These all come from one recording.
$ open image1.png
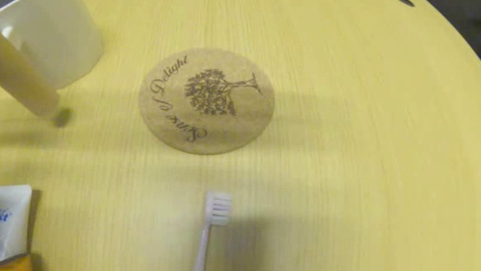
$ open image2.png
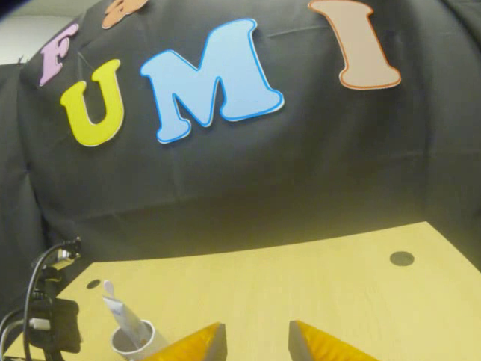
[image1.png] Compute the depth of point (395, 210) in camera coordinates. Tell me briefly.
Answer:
Point (395, 210) lies at roughly 0.143 metres from the camera.
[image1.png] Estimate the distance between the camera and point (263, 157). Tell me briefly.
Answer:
The distance from the camera to point (263, 157) is 0.145 metres.
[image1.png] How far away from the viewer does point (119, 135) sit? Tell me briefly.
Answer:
The image puts point (119, 135) at a depth of 0.140 metres.
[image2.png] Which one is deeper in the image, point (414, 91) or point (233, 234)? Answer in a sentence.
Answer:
Ranking point (233, 234) and point (414, 91) by depth, the farther comes out as point (233, 234).
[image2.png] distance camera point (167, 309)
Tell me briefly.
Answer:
The scene depth at point (167, 309) is 0.371 metres.
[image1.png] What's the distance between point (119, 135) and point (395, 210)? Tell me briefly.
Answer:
The distance from point (119, 135) to point (395, 210) is 0.177 metres.
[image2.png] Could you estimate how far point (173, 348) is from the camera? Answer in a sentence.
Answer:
From where the picture was taken, point (173, 348) is about 0.090 metres away.
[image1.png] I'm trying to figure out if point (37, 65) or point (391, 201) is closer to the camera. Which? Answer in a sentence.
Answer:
Of point (37, 65) and point (391, 201), nearest the camera position is point (37, 65).
